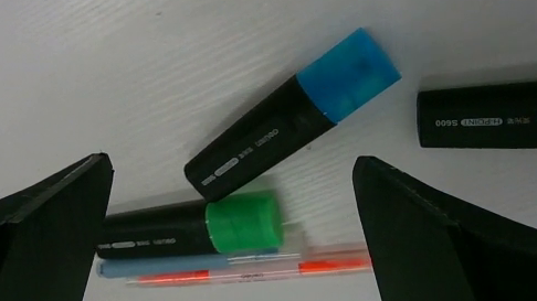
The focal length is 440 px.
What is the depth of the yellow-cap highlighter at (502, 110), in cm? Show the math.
Physical size ≈ 2.5 cm
Endpoints: (502, 84), (502, 148)
Apparent size = 148 − 84 = 64 px
Depth = focal length × physical size ÷ apparent size = 440 × 2.5 ÷ 64 = 17.2 cm
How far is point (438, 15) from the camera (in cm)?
16.5
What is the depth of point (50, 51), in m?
0.210
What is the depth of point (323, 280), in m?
0.218
